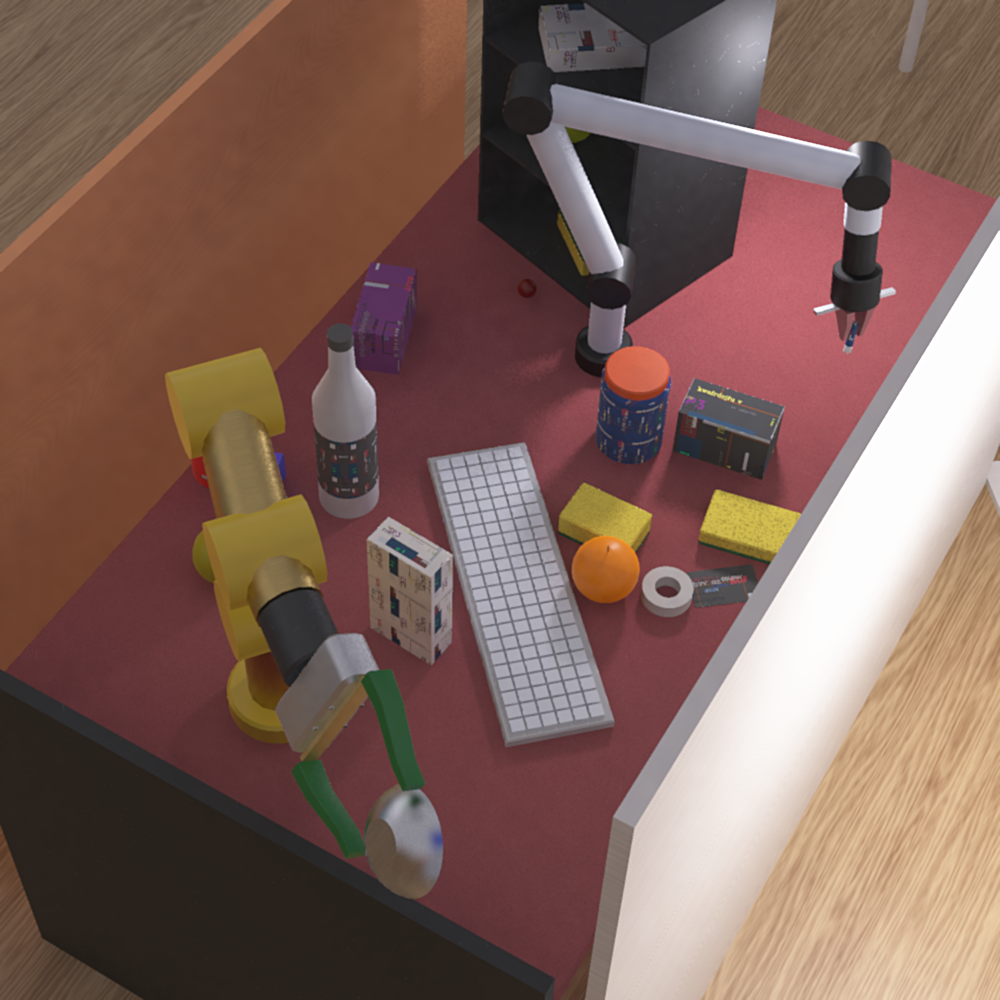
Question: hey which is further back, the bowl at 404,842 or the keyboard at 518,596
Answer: keyboard

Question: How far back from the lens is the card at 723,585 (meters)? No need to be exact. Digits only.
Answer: 2.4

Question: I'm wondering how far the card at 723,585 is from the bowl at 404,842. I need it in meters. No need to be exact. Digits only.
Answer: 0.8

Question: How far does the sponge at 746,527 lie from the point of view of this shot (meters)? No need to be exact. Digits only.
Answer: 2.4

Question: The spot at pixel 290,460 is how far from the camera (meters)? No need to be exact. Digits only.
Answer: 2.5

